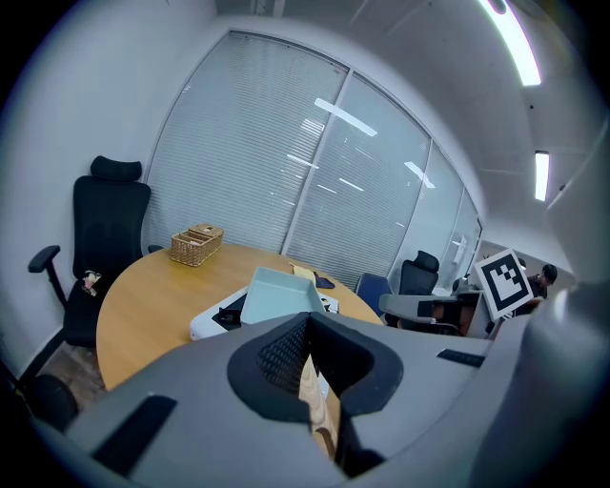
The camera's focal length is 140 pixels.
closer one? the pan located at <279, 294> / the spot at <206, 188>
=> pan located at <279, 294>
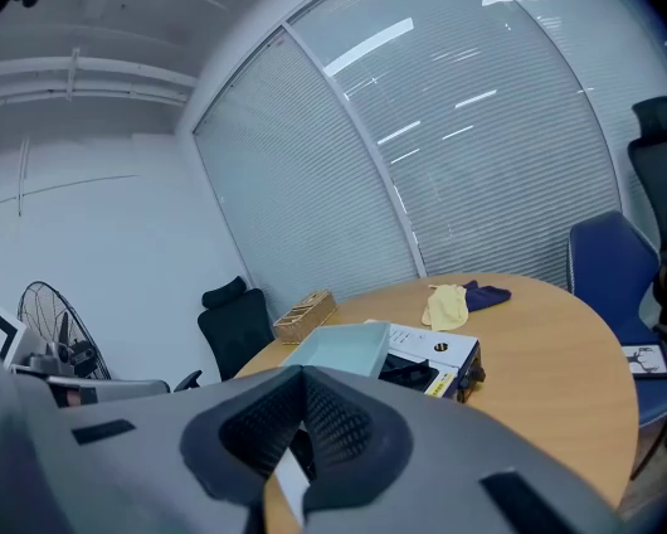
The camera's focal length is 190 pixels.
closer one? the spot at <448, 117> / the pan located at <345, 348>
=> pan located at <345, 348>
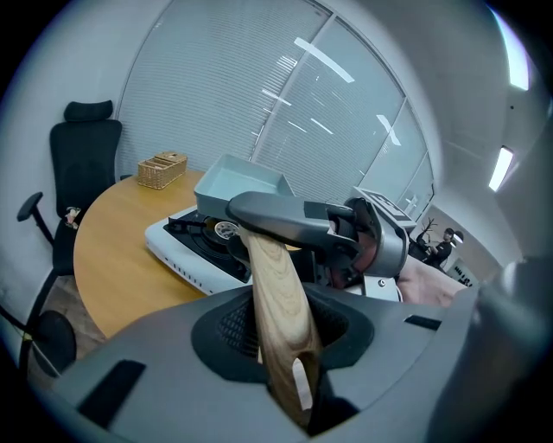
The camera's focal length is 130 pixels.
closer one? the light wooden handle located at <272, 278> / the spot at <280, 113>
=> light wooden handle located at <272, 278>
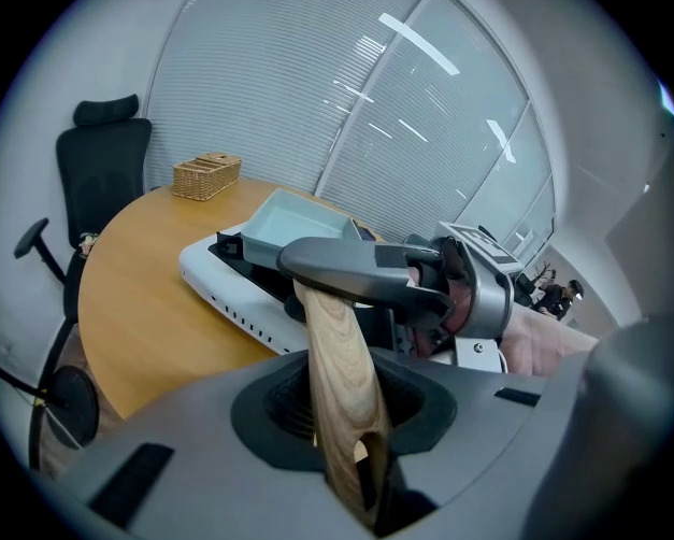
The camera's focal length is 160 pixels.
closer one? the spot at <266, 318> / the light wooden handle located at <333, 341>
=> light wooden handle located at <333, 341>
